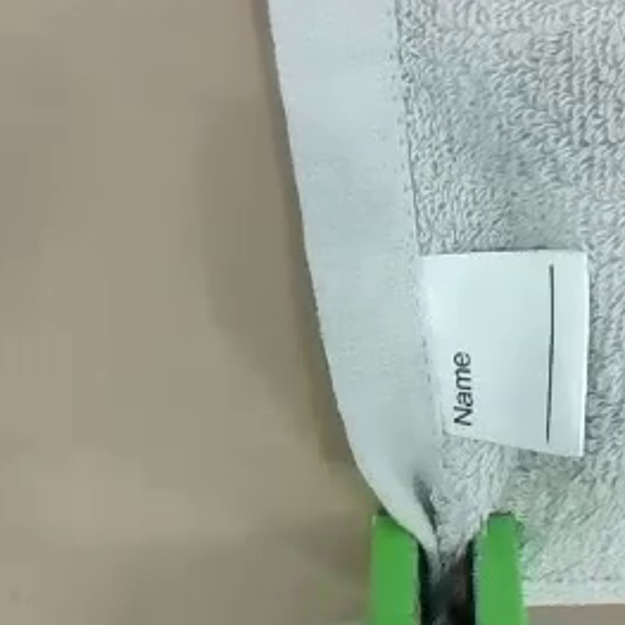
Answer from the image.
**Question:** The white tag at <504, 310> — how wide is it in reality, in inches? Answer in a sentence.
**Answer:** The white tag at <504, 310> has a width of 1.0 inches.

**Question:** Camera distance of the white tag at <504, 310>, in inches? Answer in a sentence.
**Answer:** Along the camera's viewing axis, the white tag at <504, 310> is 5.5 inches out.

